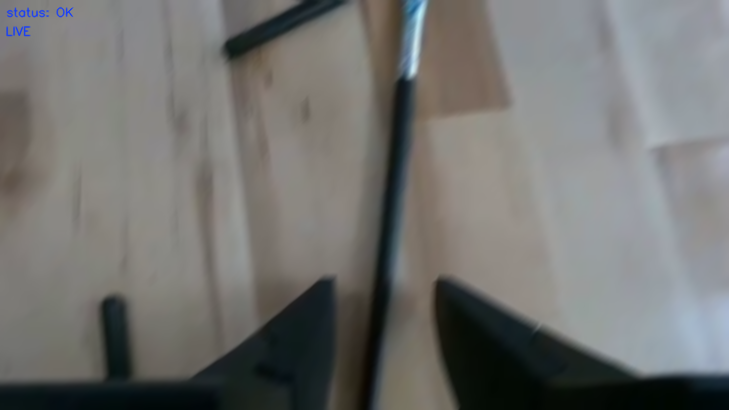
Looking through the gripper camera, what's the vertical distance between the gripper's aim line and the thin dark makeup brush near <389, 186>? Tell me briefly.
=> 24 mm up in the wrist view.
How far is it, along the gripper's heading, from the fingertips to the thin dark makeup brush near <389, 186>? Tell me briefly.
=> Around 21 mm forward.
